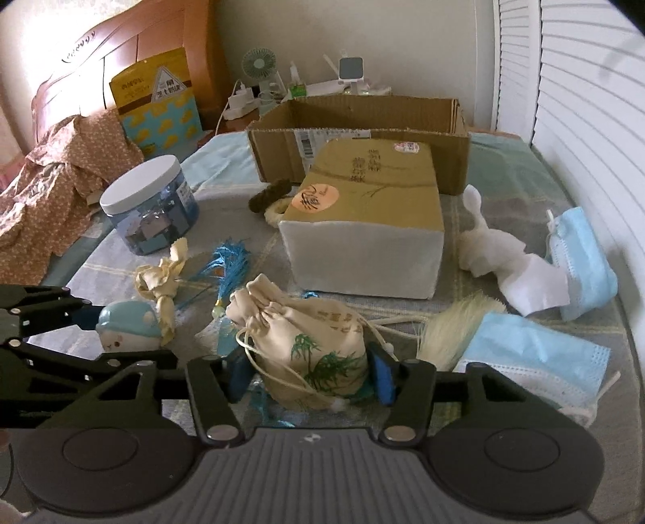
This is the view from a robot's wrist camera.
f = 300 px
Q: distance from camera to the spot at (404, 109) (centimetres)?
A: 32.7 cm
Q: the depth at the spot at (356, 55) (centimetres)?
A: 75.1 cm
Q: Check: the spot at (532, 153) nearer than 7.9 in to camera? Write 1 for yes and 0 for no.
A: 0
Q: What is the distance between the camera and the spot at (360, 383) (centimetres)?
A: 12.5 cm
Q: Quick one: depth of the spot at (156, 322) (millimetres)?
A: 181 mm
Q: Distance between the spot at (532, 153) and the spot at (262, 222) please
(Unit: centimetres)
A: 39.0 cm
